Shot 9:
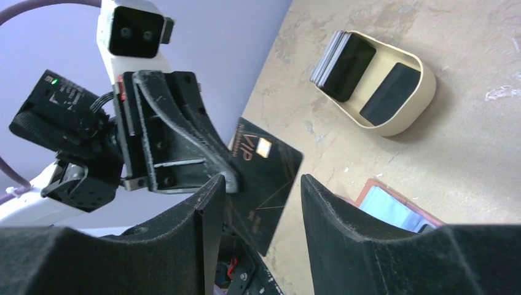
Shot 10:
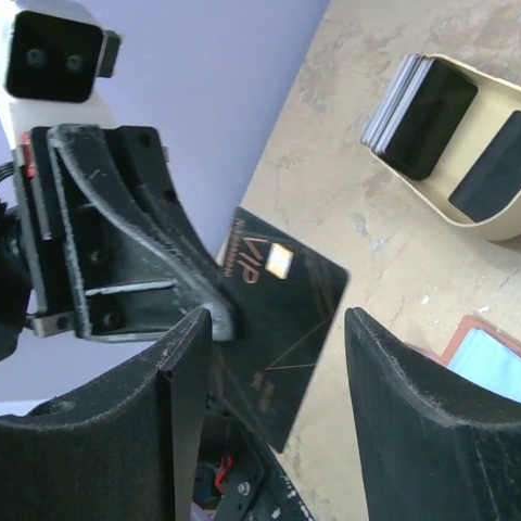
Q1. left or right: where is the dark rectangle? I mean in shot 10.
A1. right

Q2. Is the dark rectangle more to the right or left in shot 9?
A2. right

